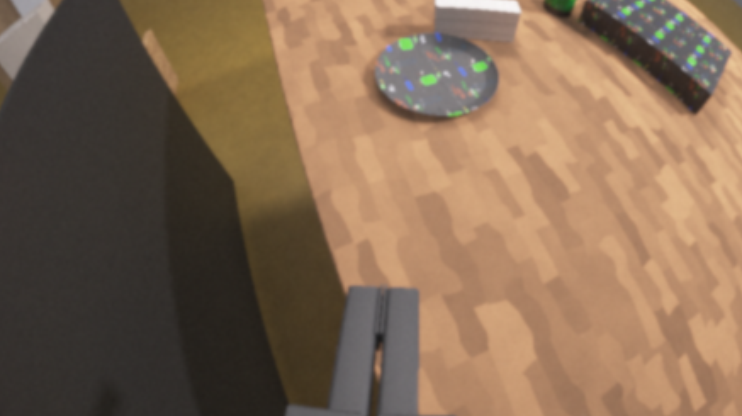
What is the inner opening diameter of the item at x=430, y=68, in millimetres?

154 millimeters

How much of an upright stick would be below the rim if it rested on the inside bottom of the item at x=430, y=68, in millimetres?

9 millimeters

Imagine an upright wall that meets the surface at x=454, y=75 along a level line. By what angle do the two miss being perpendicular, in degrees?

0 deg

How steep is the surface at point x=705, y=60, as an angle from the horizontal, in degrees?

0 deg

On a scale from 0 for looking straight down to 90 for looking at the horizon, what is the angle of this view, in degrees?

27 deg

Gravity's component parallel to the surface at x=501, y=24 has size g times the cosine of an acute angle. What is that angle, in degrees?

0 deg

